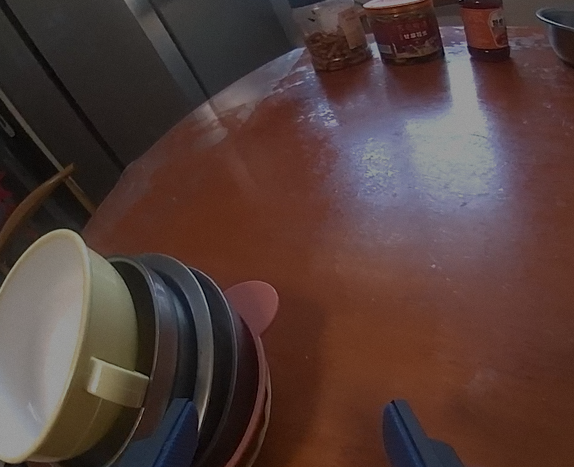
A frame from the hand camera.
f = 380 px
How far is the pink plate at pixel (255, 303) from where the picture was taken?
26.3 centimetres
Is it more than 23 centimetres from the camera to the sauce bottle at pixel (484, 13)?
yep
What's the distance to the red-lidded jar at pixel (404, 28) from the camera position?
44.4 centimetres
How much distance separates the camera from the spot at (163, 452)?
8.1 centimetres
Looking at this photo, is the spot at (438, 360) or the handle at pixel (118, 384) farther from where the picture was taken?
the spot at (438, 360)
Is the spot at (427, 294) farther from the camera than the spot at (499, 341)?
yep
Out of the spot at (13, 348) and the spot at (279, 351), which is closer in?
the spot at (13, 348)
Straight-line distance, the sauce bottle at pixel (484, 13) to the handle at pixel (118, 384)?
53.0 centimetres
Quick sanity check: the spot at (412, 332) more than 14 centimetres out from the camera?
yep
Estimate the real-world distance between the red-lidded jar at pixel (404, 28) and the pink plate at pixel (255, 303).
42.2 centimetres
